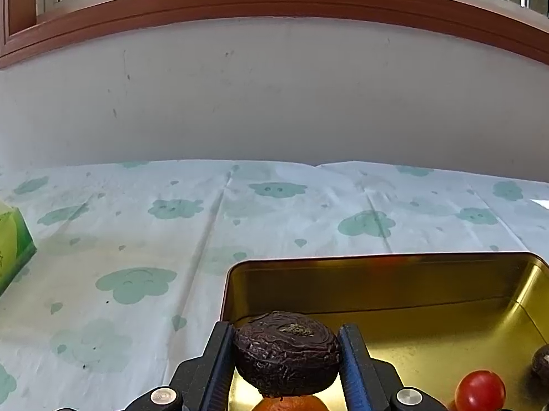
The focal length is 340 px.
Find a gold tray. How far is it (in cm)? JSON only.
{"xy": [442, 316], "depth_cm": 23.0}
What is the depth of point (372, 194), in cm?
39.5
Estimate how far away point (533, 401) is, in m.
0.162
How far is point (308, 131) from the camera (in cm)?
57.2
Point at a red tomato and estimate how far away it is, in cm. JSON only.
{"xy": [482, 389], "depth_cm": 15.0}
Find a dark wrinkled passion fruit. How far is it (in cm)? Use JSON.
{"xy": [284, 353], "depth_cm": 10.2}
